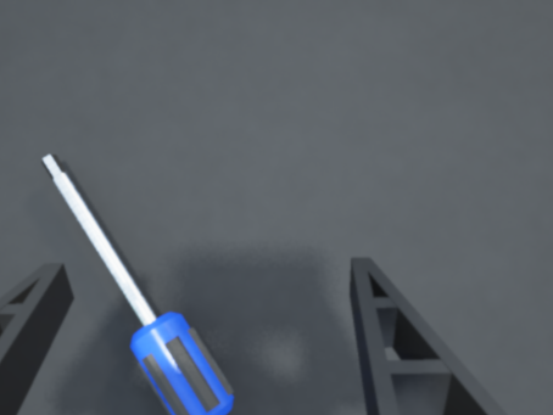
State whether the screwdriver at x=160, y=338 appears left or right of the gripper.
left
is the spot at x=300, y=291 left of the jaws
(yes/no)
no
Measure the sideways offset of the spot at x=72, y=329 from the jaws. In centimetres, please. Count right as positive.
-7.1
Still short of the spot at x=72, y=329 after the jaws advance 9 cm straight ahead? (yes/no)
no
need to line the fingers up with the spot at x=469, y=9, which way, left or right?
right
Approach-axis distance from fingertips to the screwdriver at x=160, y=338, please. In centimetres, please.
5.0
